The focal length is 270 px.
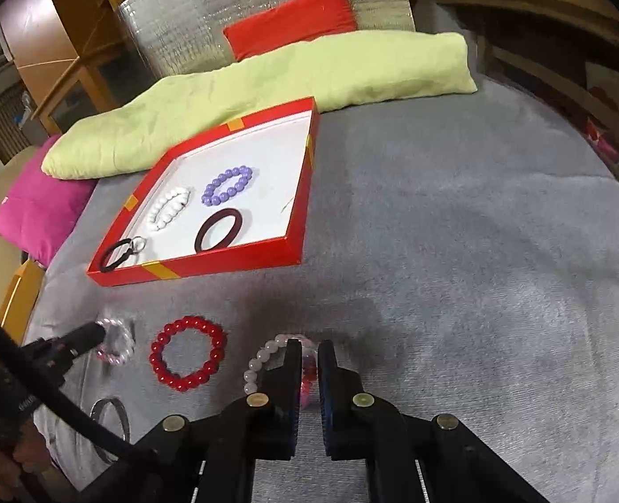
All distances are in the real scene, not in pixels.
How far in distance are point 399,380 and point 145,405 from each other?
0.179m

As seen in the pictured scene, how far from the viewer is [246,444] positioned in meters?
0.056

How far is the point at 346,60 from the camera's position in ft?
1.095

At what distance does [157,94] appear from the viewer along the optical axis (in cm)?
53.8

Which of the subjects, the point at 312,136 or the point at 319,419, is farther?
the point at 312,136

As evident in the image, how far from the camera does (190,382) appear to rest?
15.1 centimetres

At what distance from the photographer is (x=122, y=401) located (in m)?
0.159

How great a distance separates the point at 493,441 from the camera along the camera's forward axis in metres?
0.090

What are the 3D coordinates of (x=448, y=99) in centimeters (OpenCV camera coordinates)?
(20.5, -23.2, 32.2)

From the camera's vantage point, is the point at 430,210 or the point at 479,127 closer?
the point at 430,210

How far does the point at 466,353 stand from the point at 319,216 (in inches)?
5.89

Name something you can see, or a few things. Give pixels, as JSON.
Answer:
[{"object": "dark red bangle", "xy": [219, 229]}, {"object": "purple bead bracelet", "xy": [227, 184]}, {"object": "red bead bracelet", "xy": [187, 352]}, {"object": "black hair tie", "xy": [117, 254]}, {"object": "silver bangle", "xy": [111, 424]}, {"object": "white bead bracelet", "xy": [168, 207]}]

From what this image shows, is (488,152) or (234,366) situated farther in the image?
(488,152)

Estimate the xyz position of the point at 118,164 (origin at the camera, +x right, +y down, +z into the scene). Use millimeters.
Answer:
(-361, -176, 407)

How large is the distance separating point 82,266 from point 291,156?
14.33 inches

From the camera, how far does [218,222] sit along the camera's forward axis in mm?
246

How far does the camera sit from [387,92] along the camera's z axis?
0.331m

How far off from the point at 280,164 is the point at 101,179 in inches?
19.96
